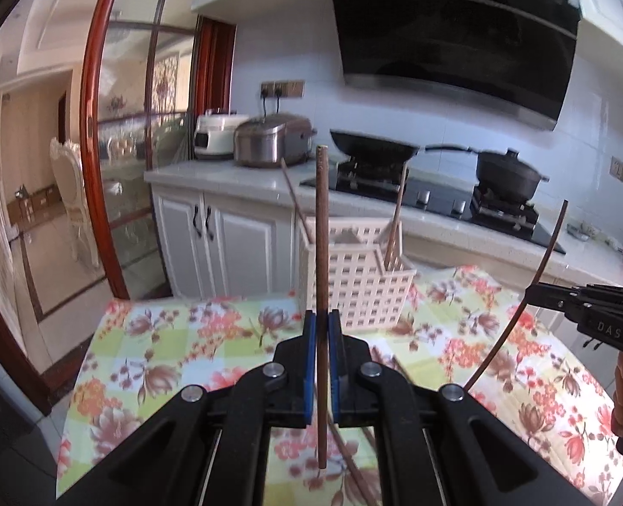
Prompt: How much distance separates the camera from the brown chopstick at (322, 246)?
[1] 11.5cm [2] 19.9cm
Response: 1

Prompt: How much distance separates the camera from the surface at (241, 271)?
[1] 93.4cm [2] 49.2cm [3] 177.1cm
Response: 1

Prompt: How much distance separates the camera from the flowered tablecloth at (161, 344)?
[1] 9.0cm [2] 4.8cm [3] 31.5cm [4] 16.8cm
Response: 3

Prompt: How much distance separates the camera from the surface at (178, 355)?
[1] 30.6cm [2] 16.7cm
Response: 1

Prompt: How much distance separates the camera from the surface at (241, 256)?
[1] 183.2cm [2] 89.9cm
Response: 2

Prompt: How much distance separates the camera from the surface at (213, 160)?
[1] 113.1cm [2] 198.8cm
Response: 1

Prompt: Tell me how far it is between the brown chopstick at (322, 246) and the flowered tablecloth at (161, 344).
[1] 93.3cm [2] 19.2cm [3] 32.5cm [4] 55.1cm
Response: 3

